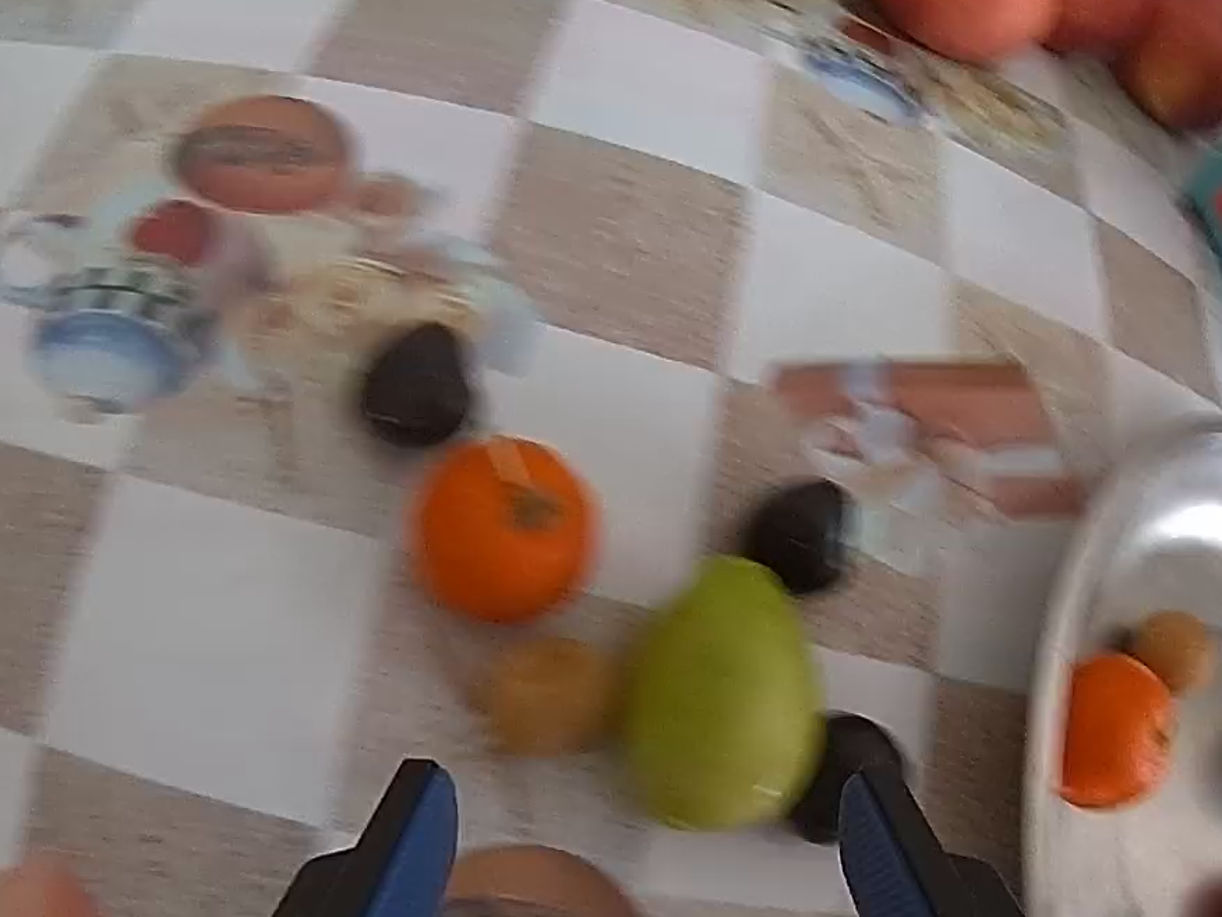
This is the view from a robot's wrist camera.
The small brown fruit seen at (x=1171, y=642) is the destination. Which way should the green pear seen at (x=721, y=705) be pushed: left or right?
Right
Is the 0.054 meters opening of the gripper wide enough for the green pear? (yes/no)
Yes
